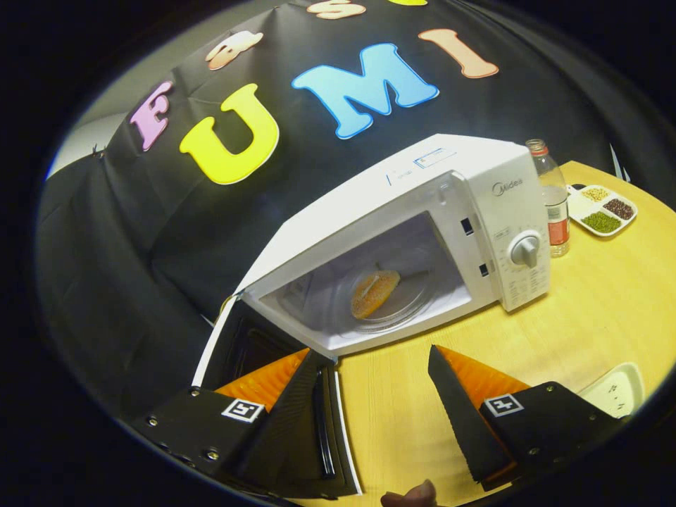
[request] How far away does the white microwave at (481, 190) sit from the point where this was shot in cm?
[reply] 16
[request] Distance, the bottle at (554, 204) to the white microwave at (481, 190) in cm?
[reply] 18
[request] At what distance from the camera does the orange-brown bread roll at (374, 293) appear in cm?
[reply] 43
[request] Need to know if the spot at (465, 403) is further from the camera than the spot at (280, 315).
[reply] no
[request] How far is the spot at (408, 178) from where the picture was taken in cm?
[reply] 24
